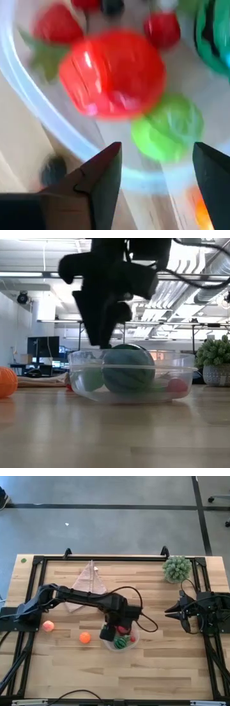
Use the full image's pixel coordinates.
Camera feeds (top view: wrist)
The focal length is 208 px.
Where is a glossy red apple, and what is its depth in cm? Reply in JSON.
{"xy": [112, 75], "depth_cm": 10.7}
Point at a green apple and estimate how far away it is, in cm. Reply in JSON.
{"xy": [168, 126], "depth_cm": 14.0}
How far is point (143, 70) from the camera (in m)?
0.114
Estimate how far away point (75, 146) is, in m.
0.187
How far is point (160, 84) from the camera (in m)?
0.124
